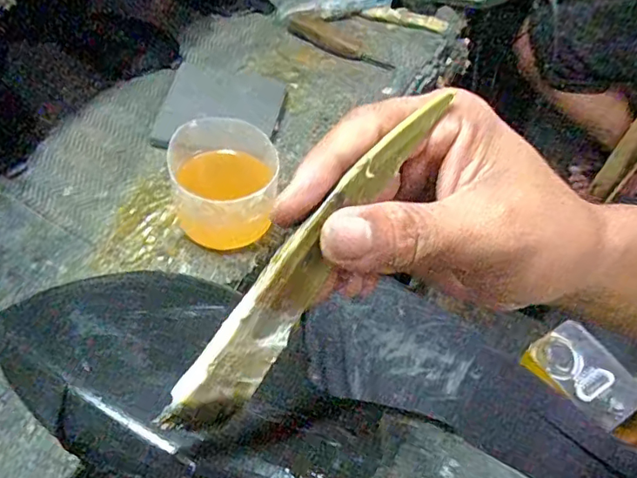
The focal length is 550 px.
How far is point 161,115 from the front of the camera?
0.576 m

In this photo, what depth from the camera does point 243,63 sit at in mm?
635

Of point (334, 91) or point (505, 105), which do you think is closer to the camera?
point (334, 91)

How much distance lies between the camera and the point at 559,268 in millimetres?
204

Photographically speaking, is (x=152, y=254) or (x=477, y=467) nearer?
(x=477, y=467)

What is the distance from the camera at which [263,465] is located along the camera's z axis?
7.00 inches

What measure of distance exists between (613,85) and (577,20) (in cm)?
16.0

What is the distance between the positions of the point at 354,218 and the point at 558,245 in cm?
7.9

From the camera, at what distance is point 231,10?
695 millimetres

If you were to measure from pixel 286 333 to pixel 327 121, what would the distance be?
0.442 metres

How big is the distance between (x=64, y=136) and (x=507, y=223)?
51.6 centimetres

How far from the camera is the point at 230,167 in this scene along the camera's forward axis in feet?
1.639

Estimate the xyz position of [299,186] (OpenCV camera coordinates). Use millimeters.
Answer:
(-6, -16, 175)

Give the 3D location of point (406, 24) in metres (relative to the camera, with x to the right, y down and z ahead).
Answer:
(0.107, -0.261, 0.690)

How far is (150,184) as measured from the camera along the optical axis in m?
0.519

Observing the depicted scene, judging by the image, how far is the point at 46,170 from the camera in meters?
0.540

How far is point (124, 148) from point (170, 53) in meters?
0.163

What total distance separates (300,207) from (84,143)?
0.464 m

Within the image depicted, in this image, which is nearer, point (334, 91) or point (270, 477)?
point (270, 477)

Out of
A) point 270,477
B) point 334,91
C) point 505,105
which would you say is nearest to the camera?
point 270,477

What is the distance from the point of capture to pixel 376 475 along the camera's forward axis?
19.0 centimetres

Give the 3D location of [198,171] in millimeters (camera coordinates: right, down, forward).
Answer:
(-110, -61, 500)

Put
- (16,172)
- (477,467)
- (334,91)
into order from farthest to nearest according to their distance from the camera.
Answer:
(334,91) > (16,172) > (477,467)
